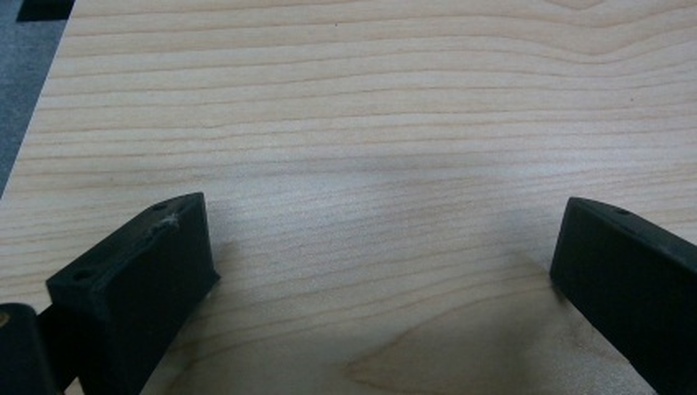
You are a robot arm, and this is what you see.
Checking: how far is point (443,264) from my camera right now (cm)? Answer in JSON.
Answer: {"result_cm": 9.8}
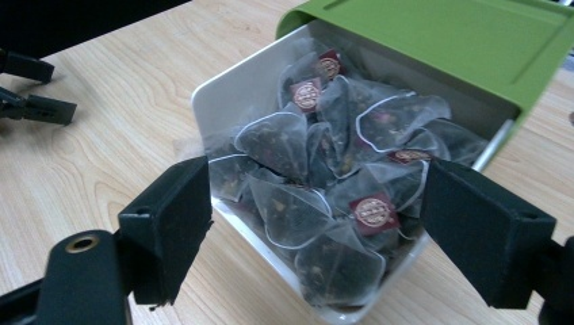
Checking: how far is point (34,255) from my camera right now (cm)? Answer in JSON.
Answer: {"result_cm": 22.1}
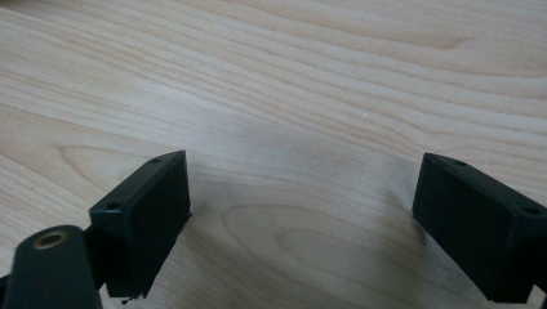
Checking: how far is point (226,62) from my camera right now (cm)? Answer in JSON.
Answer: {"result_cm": 13.8}
